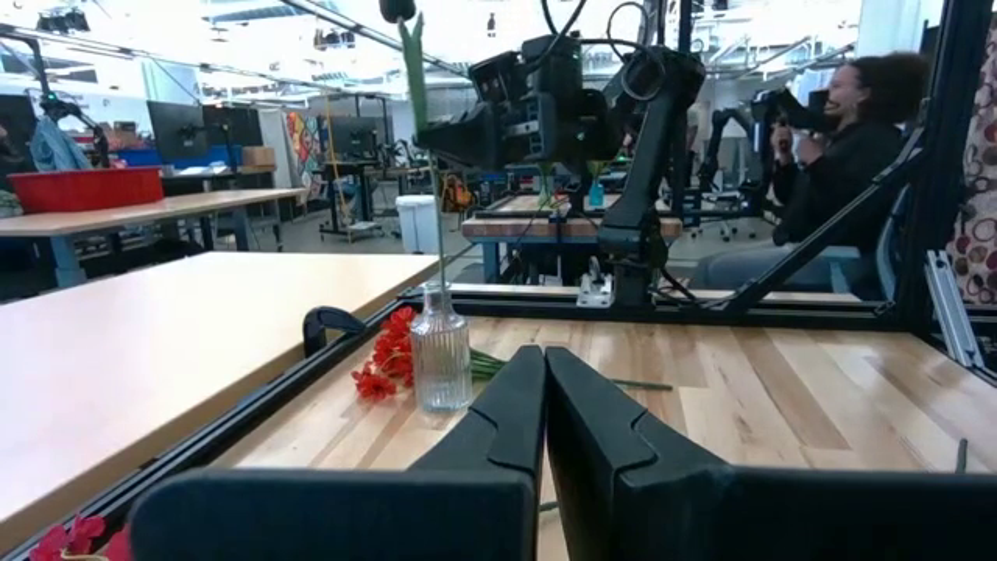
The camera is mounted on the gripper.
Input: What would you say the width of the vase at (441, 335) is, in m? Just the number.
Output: 0.055
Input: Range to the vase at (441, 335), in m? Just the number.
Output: 0.475
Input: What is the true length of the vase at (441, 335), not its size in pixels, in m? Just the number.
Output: 0.126
